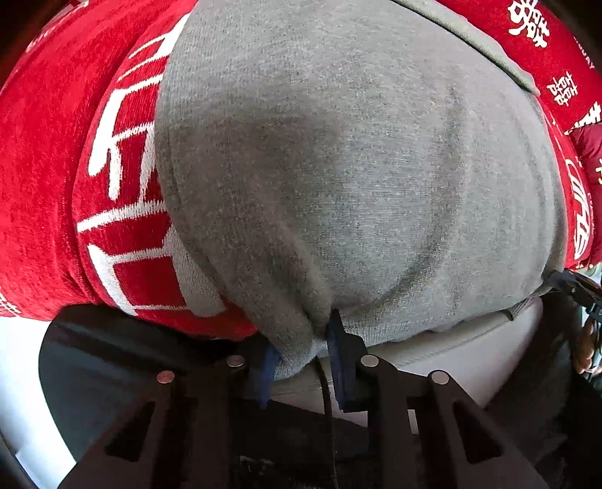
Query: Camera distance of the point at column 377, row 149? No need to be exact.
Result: 7 centimetres
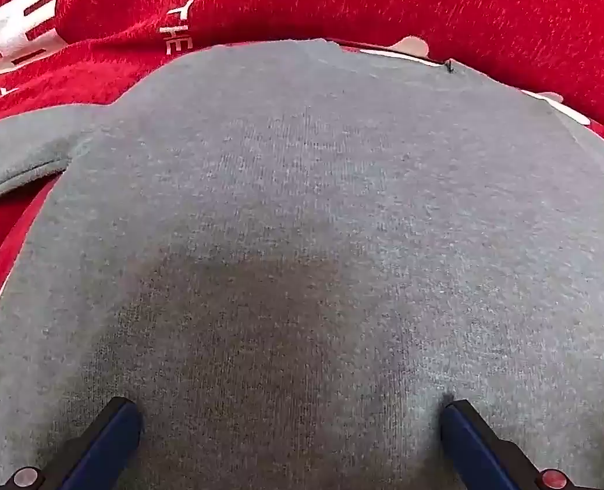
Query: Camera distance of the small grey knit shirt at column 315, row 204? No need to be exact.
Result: 15 centimetres
